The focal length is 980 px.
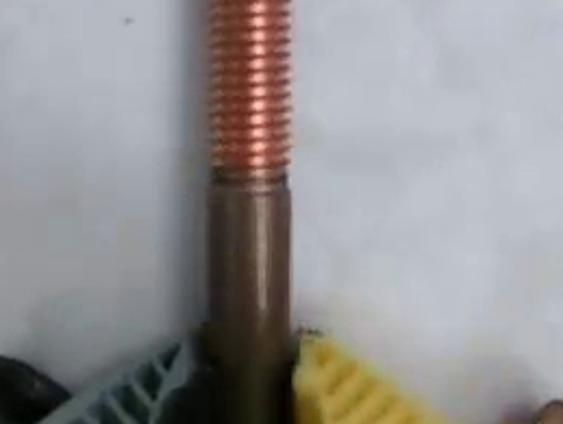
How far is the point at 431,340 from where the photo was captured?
11.7 centimetres

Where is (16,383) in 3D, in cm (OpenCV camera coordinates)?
(-3.0, 1.9, 11.2)

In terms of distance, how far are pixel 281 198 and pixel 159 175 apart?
0.014 metres

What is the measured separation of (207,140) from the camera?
11.0 centimetres

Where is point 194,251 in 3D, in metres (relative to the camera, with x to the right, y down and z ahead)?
(-0.010, 0.004, 0.113)

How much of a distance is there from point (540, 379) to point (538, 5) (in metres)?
0.044

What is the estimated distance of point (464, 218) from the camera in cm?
11.3

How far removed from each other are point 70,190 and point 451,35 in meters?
0.046

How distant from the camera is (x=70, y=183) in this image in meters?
0.111

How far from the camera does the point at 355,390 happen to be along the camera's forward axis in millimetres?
107

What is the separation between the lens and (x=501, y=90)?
0.109 meters

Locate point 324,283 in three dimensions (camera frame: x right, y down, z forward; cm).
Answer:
(0.5, 0.8, 11.4)

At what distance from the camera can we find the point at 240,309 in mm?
109

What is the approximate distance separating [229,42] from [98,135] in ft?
0.061

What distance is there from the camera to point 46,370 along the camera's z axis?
0.117 m

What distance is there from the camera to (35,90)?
0.108 m
